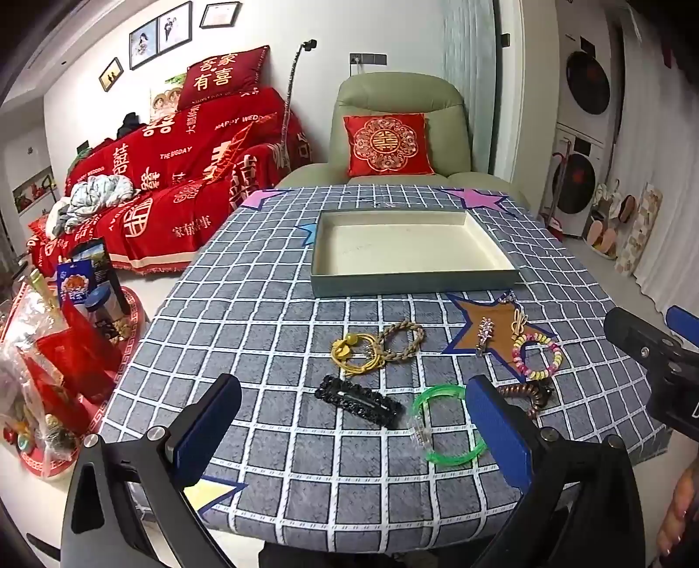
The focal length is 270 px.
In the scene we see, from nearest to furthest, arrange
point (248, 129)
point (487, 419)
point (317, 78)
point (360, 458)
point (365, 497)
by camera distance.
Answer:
point (487, 419)
point (365, 497)
point (360, 458)
point (248, 129)
point (317, 78)

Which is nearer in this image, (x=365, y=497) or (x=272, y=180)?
(x=365, y=497)

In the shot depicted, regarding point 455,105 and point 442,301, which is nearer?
point 442,301

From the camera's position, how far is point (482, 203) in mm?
618

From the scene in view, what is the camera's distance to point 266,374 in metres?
0.259

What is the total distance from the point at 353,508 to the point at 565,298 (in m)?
0.411

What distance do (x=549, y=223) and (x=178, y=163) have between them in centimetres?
254.1

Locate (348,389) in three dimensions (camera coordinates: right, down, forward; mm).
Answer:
(-4, 84, 242)

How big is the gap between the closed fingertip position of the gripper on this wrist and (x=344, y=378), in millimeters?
132

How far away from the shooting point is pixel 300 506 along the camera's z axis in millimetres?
160

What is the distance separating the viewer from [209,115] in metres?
1.295

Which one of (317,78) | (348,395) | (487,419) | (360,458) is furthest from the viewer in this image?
(317,78)

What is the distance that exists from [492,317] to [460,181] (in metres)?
0.987

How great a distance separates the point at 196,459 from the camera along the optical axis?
6.3 cm

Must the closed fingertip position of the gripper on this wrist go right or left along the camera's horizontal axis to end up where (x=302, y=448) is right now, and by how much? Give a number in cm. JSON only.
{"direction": "left", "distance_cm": 4.2}

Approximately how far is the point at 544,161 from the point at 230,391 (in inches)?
66.32

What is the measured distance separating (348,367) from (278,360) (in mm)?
75

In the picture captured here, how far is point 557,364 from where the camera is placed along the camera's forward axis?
0.233 m

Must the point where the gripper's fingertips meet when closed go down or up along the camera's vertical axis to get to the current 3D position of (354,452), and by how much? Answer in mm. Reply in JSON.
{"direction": "down", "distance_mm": 92}

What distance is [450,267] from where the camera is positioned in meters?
0.388

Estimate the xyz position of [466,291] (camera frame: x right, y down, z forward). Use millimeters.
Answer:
(157, -11, 348)

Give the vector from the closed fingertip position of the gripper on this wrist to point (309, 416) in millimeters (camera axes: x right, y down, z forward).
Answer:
(-38, 71, 93)

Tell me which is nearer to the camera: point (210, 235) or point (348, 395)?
point (348, 395)

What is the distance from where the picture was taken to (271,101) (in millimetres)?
1334

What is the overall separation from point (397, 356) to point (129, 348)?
698mm

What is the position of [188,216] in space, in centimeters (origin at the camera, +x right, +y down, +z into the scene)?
(-81.1, -40.9, 110.6)

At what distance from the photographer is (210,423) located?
7.6 centimetres
